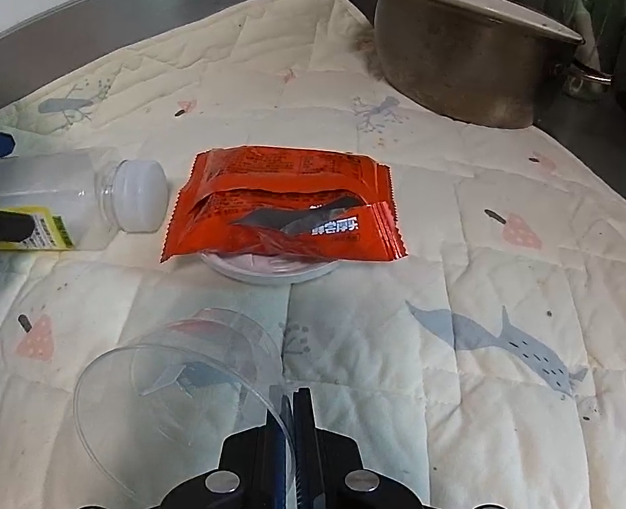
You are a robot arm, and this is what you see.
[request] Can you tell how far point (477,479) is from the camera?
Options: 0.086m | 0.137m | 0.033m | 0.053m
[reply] 0.137m
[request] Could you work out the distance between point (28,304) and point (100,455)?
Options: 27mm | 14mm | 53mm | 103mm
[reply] 103mm
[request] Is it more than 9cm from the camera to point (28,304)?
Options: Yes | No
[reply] Yes
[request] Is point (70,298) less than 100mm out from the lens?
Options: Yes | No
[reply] No
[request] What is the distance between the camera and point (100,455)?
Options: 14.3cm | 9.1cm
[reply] 14.3cm
